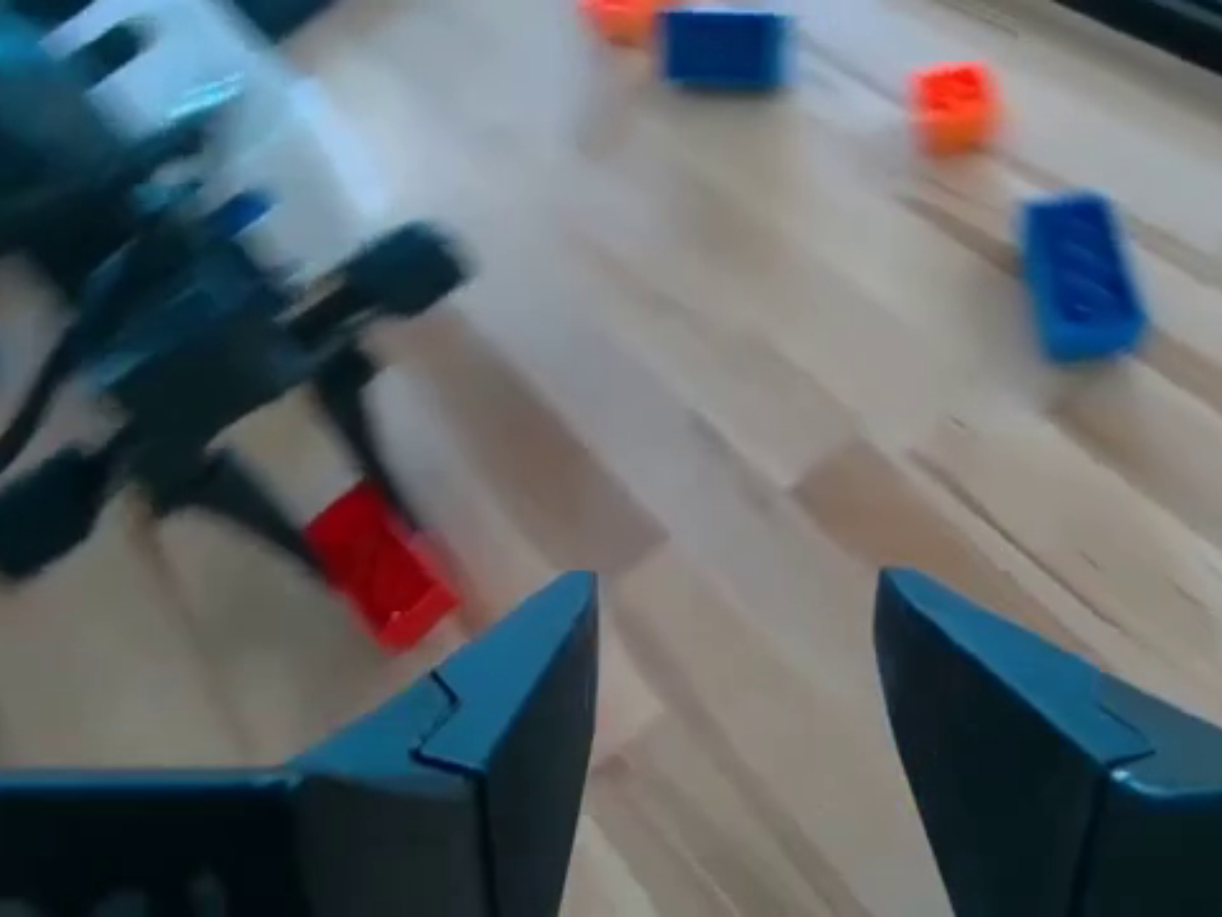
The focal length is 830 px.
### Does a 70 mm opening suffice to grasp the red block @ (372,551) across its width?
yes

### Sanity check: how long is the red block @ (372,551) really?
67 mm

### width of the orange block @ (953,103)?
37 mm

### Who is nearer to the camera, the blue block @ (1078,276) or the orange block @ (953,103)?
the blue block

